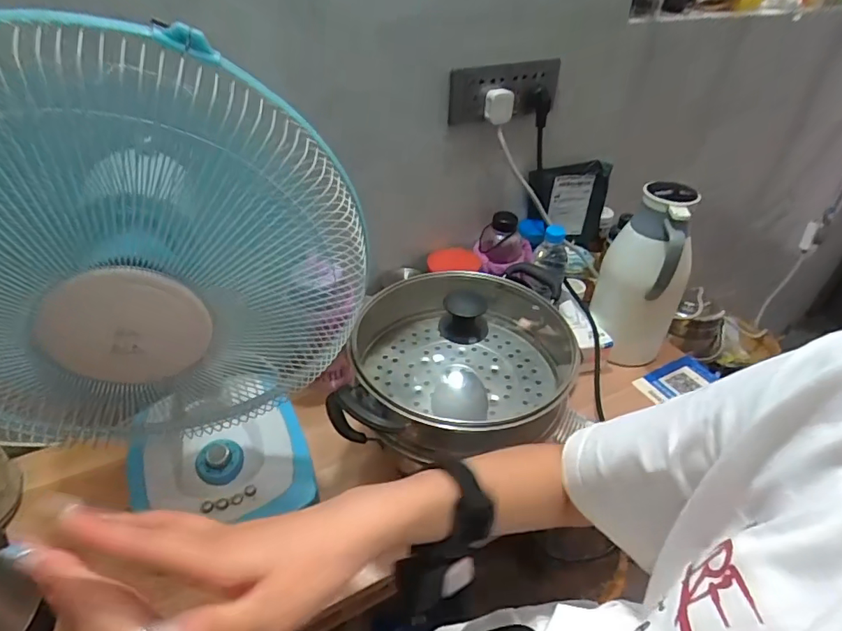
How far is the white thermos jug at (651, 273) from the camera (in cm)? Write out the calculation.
Opposite edges: (675, 181), (613, 364)
Actual span ≈ 32.5 cm
Span in the image = √((675 − 613)² + (364 − 181)²) = 193 px
Focal length ≈ 490 px
Distance = focal length × actual span / span in the image = 490 × 32.5 / 193 = 82.5 cm
